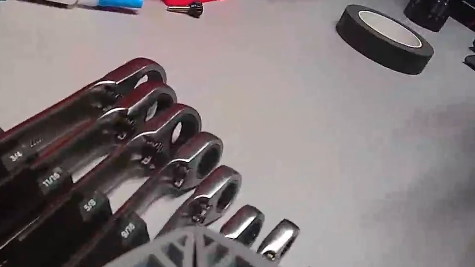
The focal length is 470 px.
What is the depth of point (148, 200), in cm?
21.3
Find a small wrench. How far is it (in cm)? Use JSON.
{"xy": [198, 154], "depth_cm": 23.2}
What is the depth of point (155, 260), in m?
0.09
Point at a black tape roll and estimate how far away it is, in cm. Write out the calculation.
Location: (380, 36)
Endpoints: (341, 16), (427, 62)
Size in the image = √((427 − 341)² + (62 − 16)²) = 98 px
Real size ≈ 10.5 cm
Depth = focal length × real size ÷ size in the image = 470 × 10.5 ÷ 98 = 50.4 cm
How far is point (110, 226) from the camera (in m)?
0.17
